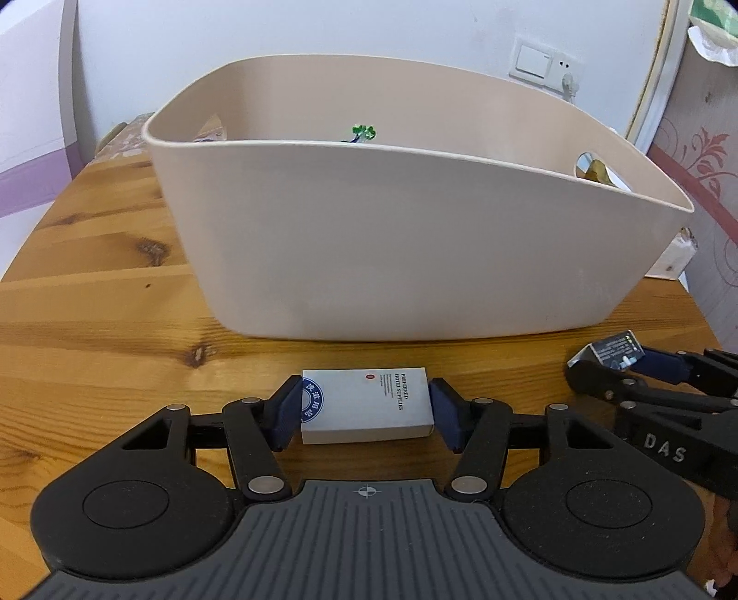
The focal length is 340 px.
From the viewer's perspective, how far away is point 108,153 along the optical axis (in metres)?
0.34

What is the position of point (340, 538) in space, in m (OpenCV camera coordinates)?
(-0.005, 0.039, 0.048)

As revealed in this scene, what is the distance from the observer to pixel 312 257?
0.13m

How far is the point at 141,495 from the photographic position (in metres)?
0.05

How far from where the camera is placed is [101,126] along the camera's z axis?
0.44 meters

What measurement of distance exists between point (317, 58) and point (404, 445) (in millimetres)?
276

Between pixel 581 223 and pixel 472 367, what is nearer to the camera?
pixel 581 223

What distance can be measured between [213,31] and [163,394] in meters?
0.55

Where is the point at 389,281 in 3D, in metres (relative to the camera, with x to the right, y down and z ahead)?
(0.009, -0.009, 0.140)

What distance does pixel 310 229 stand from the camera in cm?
11.5

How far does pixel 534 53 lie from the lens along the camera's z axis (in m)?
0.47

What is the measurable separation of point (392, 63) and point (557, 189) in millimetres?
207

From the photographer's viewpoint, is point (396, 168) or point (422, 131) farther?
point (422, 131)

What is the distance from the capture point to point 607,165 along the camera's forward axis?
0.697 feet

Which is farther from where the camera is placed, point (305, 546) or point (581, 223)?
point (581, 223)

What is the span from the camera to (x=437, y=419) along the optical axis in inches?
5.05

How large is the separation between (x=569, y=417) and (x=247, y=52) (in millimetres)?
611
